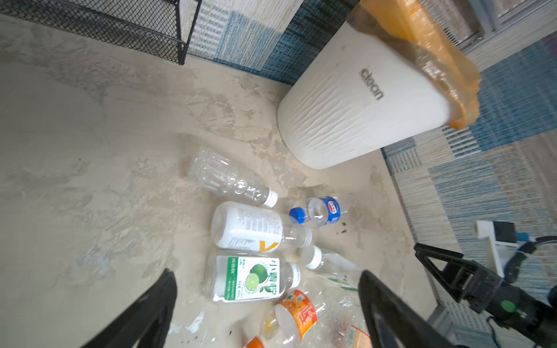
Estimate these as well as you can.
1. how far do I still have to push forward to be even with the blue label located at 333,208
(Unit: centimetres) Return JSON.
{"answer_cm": 27.3}
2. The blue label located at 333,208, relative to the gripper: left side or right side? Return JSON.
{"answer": "right"}
